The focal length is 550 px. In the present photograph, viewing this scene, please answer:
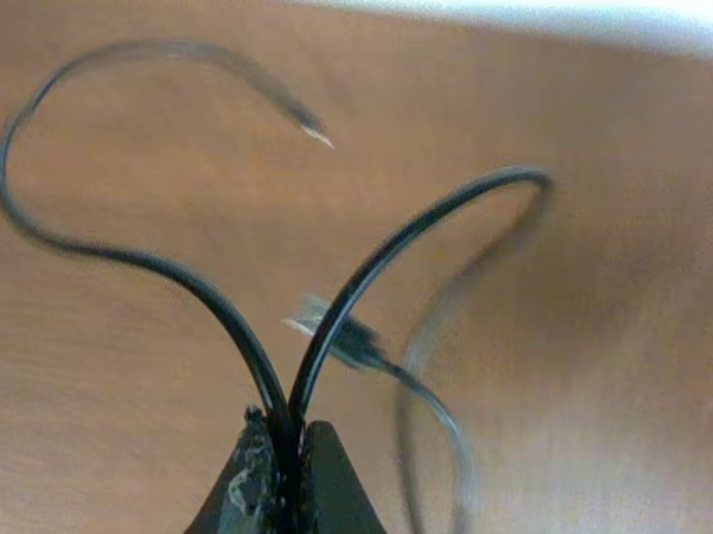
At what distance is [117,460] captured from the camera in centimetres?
29.0

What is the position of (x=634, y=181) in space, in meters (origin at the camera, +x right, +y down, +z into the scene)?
(0.178, -0.056, 0.370)

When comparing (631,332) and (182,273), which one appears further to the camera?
(631,332)

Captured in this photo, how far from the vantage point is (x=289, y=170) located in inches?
12.78

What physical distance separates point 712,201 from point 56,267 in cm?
41.2

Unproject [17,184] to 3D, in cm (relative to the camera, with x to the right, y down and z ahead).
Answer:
(-19.3, -4.7, 29.2)

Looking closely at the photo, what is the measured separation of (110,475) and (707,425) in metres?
0.360

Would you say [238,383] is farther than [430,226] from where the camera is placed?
No

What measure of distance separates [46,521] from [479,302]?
0.898ft

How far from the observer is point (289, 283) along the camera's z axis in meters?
0.318

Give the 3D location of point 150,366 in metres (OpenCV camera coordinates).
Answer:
(-0.116, 0.056, 0.298)

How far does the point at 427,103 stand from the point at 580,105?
10.3 cm

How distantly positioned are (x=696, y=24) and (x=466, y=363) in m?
0.284

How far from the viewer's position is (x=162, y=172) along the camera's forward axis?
1.015 ft

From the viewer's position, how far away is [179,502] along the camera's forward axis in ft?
0.967

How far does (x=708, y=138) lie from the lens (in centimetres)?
38.4

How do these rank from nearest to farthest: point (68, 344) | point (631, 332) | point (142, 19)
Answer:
point (68, 344) → point (142, 19) → point (631, 332)

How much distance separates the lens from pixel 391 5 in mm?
348

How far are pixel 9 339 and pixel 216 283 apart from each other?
11.8 centimetres

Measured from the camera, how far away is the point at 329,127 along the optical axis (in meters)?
0.332

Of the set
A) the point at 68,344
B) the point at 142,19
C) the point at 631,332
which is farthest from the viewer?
the point at 631,332

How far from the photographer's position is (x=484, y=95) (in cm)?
35.5
